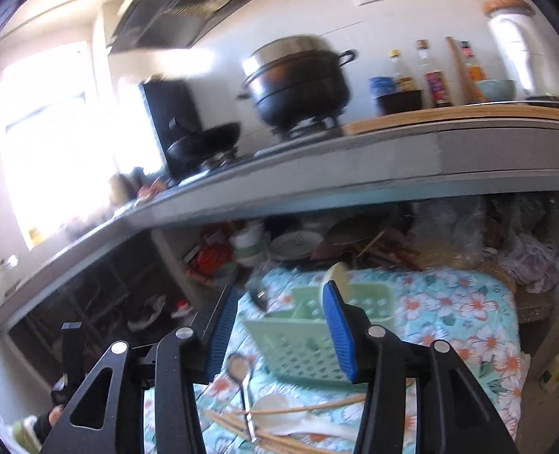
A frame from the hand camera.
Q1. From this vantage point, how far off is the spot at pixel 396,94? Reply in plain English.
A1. Somewhere near 0.470 m.

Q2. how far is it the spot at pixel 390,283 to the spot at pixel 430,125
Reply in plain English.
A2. Looks like 0.296 m.

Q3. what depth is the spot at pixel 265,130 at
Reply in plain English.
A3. 0.994 m.

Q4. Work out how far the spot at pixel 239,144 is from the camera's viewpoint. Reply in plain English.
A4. 1.110 m from the camera.

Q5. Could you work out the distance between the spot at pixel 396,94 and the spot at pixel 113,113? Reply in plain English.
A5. 1.659 m

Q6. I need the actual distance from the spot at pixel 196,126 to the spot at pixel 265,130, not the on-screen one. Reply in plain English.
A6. Somewhere around 0.432 m.

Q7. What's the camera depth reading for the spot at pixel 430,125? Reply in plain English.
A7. Roughly 0.222 m.

